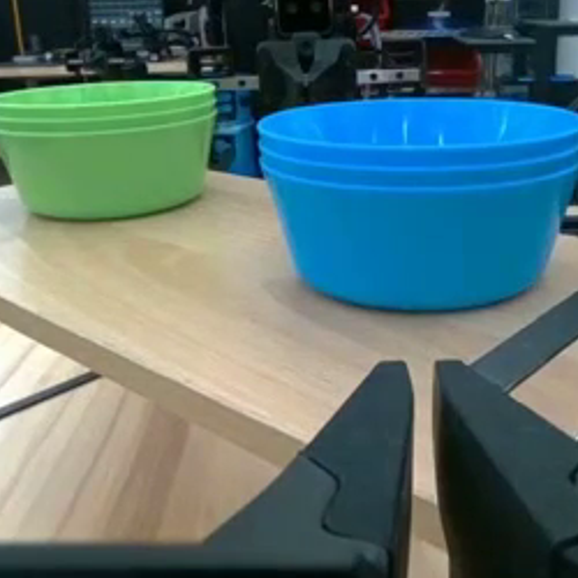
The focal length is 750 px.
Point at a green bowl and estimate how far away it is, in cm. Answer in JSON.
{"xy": [102, 174], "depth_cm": 36.3}
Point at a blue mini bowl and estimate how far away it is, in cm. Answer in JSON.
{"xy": [322, 172], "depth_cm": 23.3}
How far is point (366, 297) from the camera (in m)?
0.254
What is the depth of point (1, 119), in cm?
35.7
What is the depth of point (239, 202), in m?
0.400
